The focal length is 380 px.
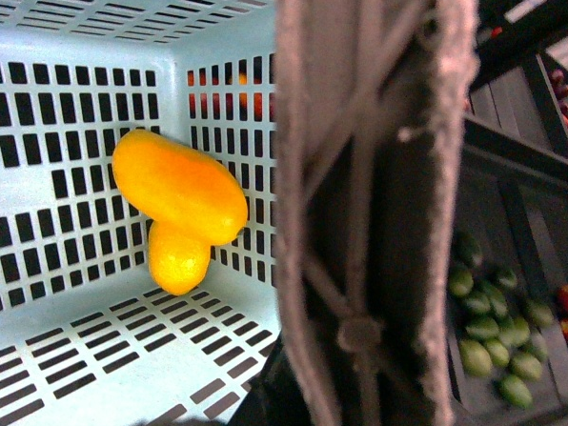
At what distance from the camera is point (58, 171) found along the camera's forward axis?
0.273m

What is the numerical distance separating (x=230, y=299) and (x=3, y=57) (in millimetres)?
230

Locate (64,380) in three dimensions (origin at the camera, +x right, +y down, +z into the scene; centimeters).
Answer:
(-13.9, 10.6, 23.9)

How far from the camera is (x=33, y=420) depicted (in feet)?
0.698

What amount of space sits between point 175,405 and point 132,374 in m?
0.040

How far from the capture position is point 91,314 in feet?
0.990

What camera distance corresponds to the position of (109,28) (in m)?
0.244

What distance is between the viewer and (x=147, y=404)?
0.743 feet

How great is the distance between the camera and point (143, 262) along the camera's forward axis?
33.1 cm

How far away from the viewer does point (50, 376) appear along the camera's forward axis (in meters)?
0.241

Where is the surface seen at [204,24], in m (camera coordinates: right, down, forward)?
(-0.051, -0.121, 0.245)

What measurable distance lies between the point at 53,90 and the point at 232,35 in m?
0.128

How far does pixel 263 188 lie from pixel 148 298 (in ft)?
0.462

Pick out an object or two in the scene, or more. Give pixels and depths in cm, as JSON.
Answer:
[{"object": "mango", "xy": [179, 187], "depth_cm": 27.6}, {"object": "lemon", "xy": [178, 257], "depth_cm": 30.7}]

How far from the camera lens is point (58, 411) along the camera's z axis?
21.9 centimetres
